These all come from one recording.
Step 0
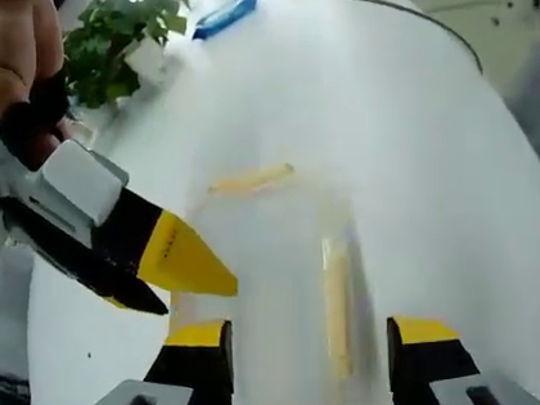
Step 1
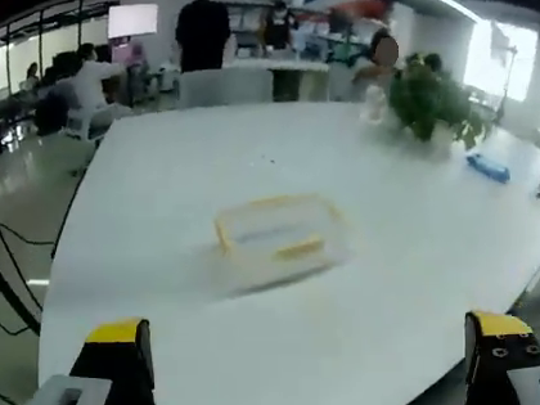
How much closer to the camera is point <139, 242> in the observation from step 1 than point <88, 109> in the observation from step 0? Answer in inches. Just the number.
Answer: 4.2
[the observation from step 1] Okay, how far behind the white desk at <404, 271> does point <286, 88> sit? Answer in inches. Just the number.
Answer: 138.1
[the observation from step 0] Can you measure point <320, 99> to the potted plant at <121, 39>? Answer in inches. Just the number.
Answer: 17.7
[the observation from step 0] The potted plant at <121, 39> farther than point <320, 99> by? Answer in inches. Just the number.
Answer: 5.5
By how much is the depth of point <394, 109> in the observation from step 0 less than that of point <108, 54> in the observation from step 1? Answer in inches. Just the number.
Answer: 86.2
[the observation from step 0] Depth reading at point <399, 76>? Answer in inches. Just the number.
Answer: 9.6
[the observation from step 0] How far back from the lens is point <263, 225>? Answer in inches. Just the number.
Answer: 9.8
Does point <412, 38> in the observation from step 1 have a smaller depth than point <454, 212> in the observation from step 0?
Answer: No
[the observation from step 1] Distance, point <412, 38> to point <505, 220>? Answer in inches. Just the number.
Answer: 242.0
